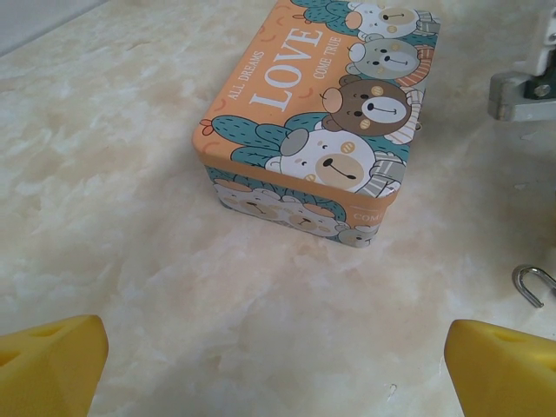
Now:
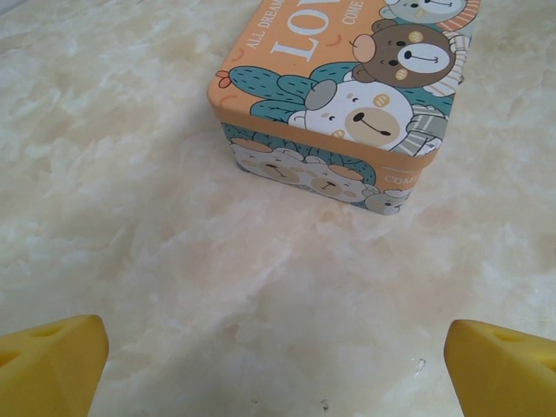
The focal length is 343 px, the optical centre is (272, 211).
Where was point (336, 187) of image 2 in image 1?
[311, 223]
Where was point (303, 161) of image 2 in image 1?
[280, 200]
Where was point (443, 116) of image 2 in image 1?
[401, 162]
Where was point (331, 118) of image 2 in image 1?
[303, 163]
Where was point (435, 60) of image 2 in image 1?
[394, 112]
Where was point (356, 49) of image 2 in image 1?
[325, 100]
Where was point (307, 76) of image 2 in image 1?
[282, 125]
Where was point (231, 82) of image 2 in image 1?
[214, 130]
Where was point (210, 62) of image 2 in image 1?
[195, 105]
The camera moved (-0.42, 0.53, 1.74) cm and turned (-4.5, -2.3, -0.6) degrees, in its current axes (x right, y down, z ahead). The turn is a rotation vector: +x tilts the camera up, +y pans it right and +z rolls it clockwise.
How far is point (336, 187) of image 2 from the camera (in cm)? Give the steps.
In image 1: (311, 223)
Lens distortion: small
Corrected for the turn = (311, 223) rotated by (4.5, 2.3, 0.6) degrees = (325, 197)
Parallax in x = 325 - 336 = -11 px
Pixels from centre = 325 - 272 = 53 px
Depth = (focal length * move right - pixels from centre * move ahead) / parallax = (343 * (-0.42) - 53 * 1.74) / (-11) = (-144.06 - 92.22) / (-11) = -236.28 / (-11) = 21.5 cm
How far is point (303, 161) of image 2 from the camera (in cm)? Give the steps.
In image 1: (280, 200)
Lens distortion: small
Corrected for the turn = (280, 200) rotated by (4.5, 2.3, 0.6) degrees = (294, 173)
Parallax in y = 173 - 161 = 12 px
Pixels from centre = 173 - 211 = -38 px
Depth = (focal length * move down - pixels from centre * move ahead) / parallax = (343 * 0.53 - (-38) * 1.74) / 12 = (181.79 - (-66.12)) / 12 = 247.91 / 12 = 20.7 cm
